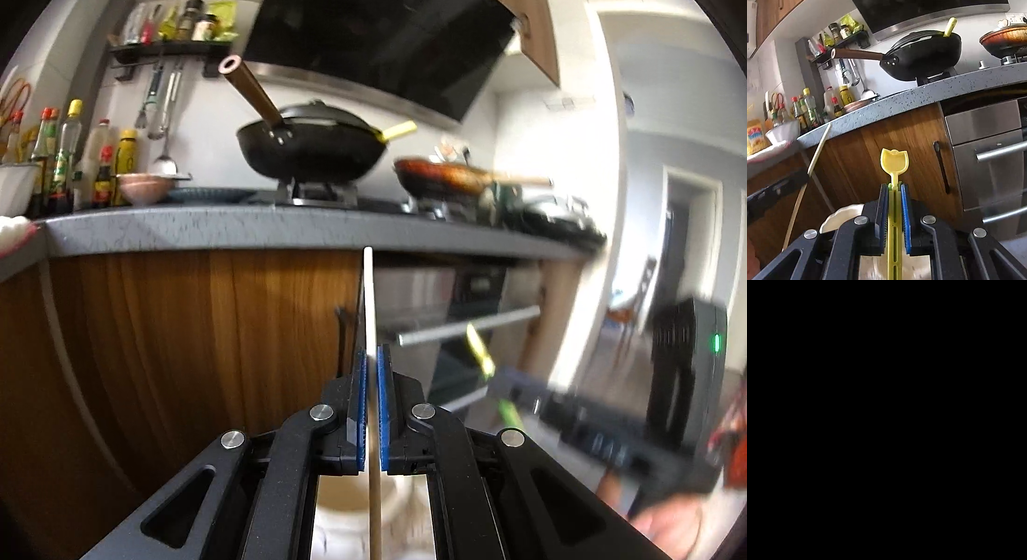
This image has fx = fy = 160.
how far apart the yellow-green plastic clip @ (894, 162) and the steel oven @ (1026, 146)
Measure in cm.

My estimate is 34.8 cm.

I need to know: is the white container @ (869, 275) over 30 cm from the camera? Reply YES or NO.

NO

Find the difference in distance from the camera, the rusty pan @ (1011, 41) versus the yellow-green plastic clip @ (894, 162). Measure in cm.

Close to 25.2 cm.

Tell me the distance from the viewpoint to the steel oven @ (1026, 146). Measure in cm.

Approximately 27.5 cm.

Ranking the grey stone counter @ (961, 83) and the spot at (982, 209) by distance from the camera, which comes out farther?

That would be the spot at (982, 209).

